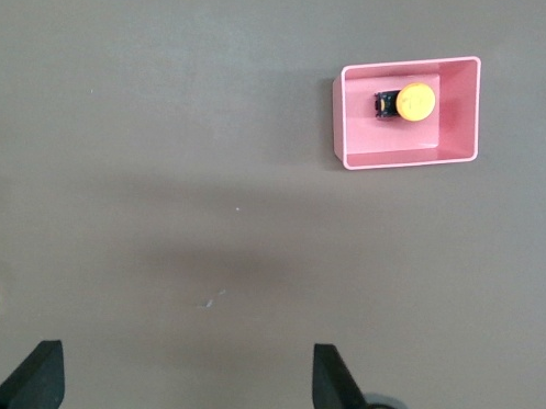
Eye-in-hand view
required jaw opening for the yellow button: 4.0 centimeters.
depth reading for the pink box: 52.2 centimeters.
